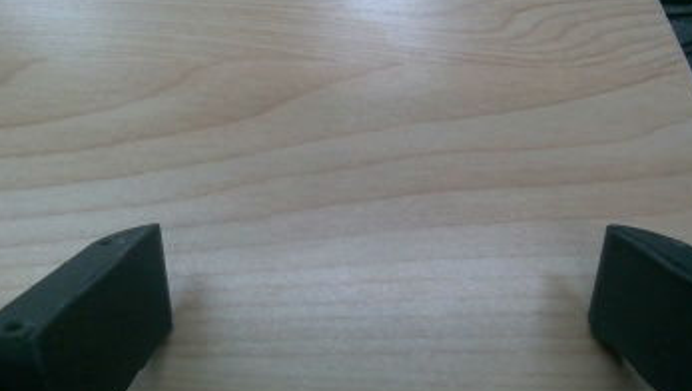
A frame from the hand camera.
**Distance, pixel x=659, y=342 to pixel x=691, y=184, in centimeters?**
6.2cm.

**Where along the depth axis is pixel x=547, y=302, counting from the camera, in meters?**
0.096m.

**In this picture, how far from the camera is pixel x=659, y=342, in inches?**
2.7in.

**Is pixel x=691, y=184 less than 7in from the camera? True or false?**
True.

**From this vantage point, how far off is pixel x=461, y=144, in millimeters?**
116mm.

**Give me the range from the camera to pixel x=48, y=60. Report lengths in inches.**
5.2in.

